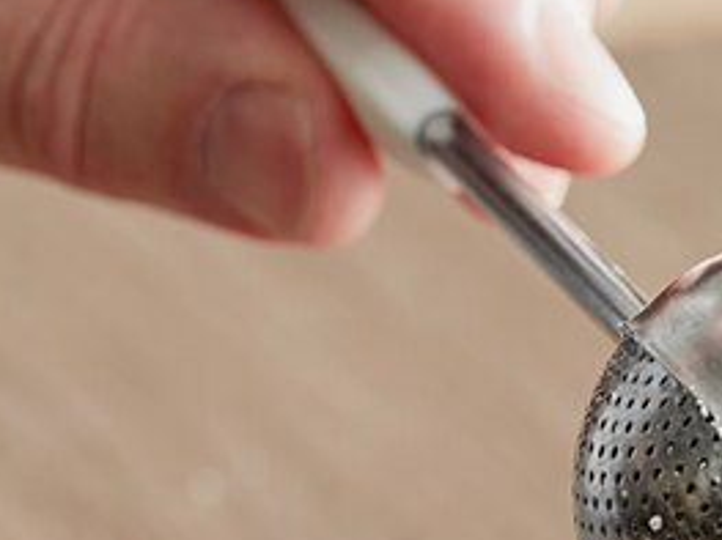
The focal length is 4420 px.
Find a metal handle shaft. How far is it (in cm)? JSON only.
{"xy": [528, 217], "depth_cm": 37.7}
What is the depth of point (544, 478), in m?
0.58
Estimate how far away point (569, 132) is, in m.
0.41
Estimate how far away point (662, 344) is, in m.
0.35
